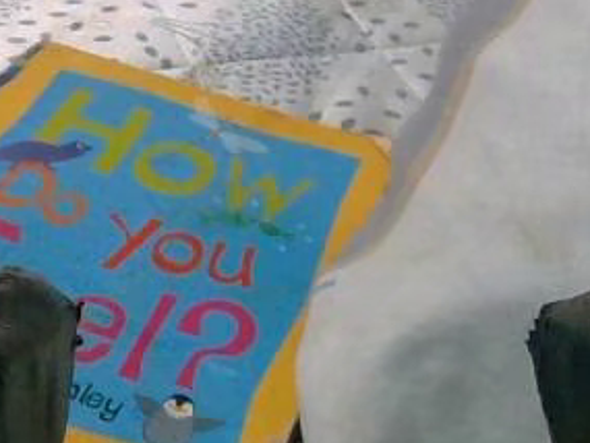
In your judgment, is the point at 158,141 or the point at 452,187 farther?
the point at 158,141

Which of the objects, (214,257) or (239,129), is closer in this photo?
(214,257)

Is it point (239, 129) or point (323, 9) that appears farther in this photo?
point (323, 9)

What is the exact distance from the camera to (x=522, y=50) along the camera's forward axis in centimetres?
21.2

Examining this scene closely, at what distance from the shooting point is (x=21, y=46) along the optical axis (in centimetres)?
39.9

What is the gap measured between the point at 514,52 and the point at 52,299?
0.150 m

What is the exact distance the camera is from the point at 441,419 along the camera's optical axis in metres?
0.183

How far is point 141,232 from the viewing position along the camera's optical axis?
303mm

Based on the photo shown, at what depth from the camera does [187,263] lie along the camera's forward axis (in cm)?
29.4

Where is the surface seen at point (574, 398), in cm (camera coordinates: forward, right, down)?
(9.5, 3.1, 2.0)

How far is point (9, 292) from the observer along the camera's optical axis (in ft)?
0.305

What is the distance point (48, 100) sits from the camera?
35.6 cm

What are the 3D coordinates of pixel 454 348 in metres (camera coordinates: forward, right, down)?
(0.183, 0.034, 0.028)

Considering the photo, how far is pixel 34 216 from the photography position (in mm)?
300

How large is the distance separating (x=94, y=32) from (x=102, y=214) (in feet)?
0.467

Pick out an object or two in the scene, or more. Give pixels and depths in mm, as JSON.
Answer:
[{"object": "book", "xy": [96, 255], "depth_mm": 290}]

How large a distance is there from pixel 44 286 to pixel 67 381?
0.012 metres

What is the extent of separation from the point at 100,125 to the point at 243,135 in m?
0.059
